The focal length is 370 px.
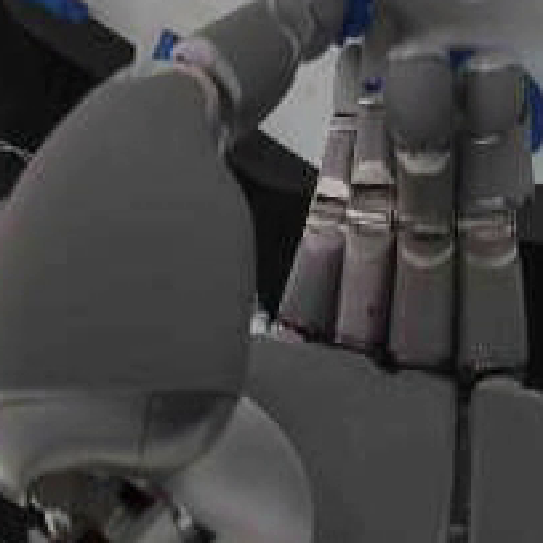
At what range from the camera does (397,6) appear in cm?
10.6

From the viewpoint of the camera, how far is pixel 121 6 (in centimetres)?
20.6

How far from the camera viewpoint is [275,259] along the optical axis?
116.3cm

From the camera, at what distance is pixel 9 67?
88.3 centimetres

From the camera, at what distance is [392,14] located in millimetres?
110

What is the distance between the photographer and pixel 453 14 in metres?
0.10

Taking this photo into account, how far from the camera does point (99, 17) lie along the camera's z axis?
24.4cm

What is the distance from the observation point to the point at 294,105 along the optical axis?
8.87 inches
